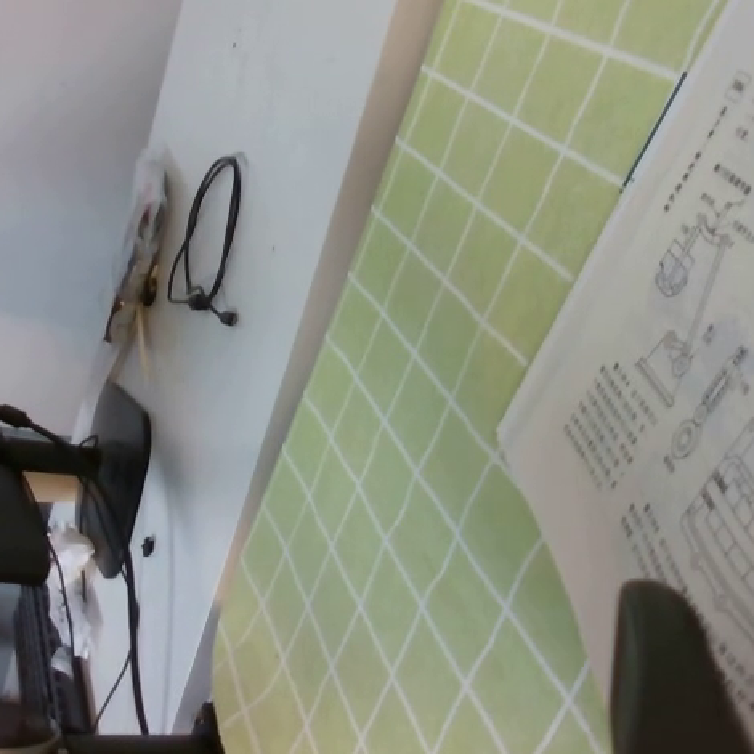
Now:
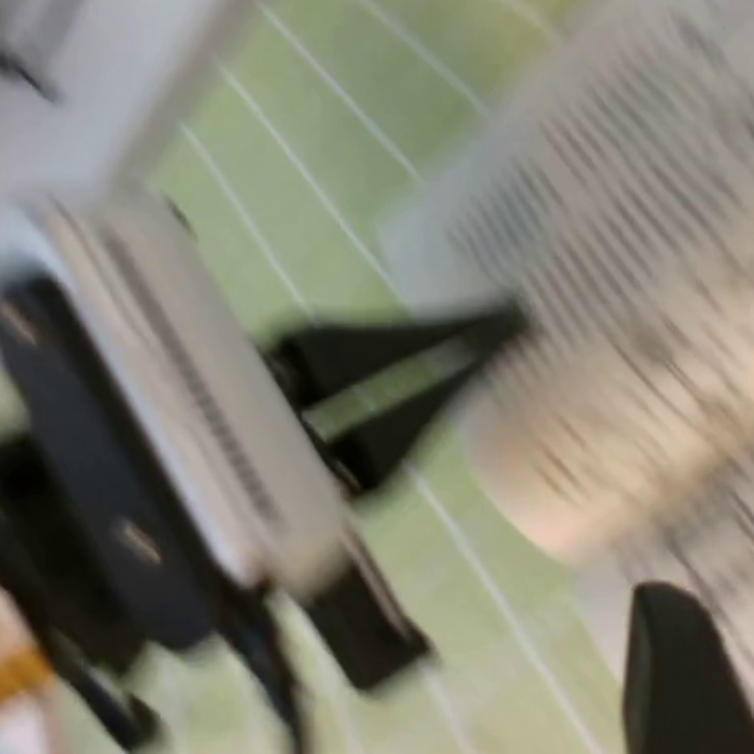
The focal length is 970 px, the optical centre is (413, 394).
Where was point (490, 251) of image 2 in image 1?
[601, 442]
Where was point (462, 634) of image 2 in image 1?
out of view
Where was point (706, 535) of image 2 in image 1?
out of view
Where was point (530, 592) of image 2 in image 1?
out of view
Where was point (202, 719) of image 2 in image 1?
out of view
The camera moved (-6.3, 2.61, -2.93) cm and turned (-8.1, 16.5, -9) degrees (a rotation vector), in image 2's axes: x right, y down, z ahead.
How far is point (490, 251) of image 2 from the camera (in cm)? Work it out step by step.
Match in image 1: (601, 442)
Lens distortion: small
Without the rotation = (601, 442) rotated by (8.1, -16.5, 9) degrees = (321, 311)
Disparity in x = 321 − 490 = -169 px
Pixels from centre = 321 − 413 = -92 px
Depth = (focal length × move right − pixels from centre × move ahead) / disparity = (970 × (-6.3) − (-92) × (-2.93)) / (-169) = (-6111 − 269.56) / (-169) = -6380.56 / (-169) = 37.8 cm
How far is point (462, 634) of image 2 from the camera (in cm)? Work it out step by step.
Match in image 1: out of view, so can't triangulate
Depth ≈ 34.9 cm
